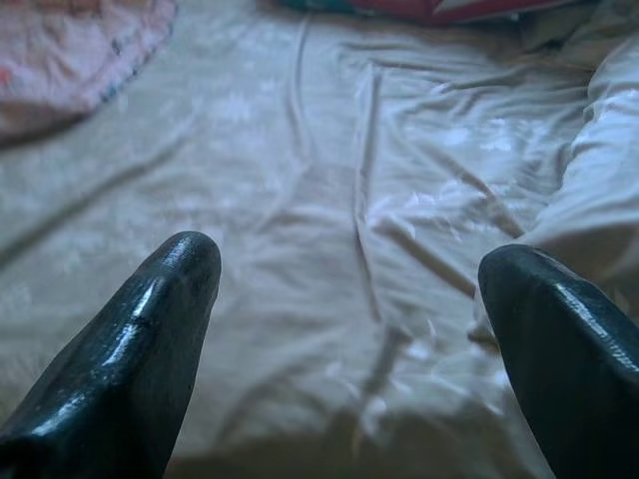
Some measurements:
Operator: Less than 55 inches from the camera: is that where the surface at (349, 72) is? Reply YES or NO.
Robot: YES
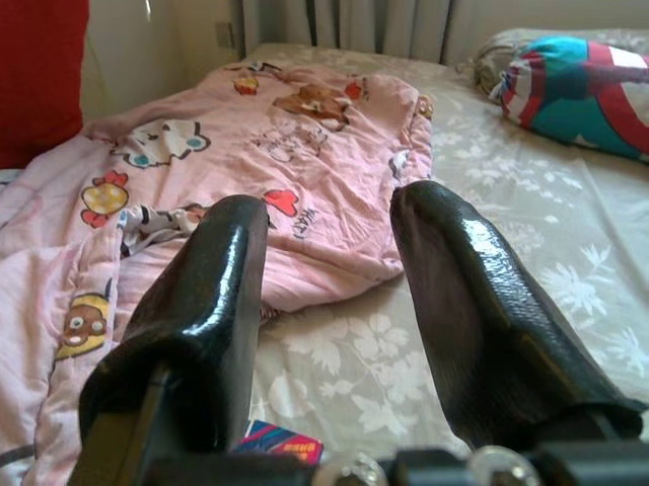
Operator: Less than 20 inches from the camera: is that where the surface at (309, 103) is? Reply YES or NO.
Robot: NO
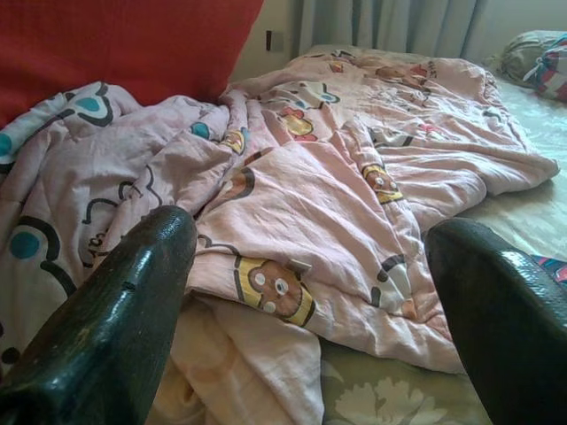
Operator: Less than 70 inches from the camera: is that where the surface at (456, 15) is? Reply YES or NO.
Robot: YES
